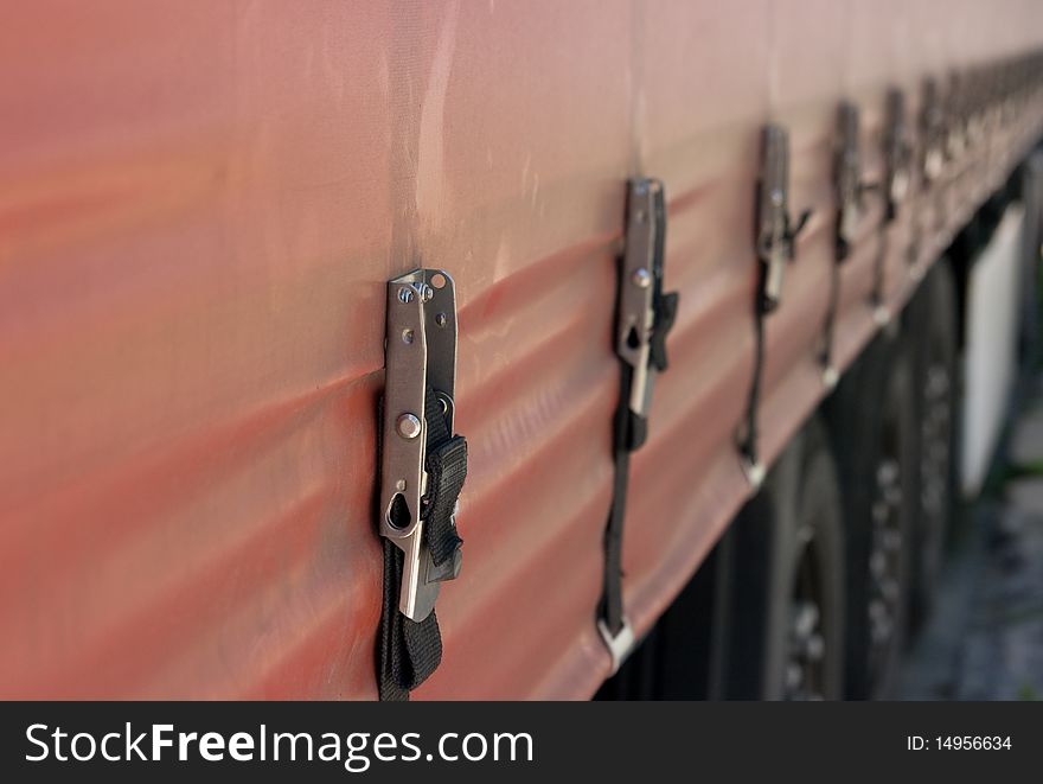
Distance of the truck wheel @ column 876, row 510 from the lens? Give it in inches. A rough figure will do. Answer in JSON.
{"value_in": 179}
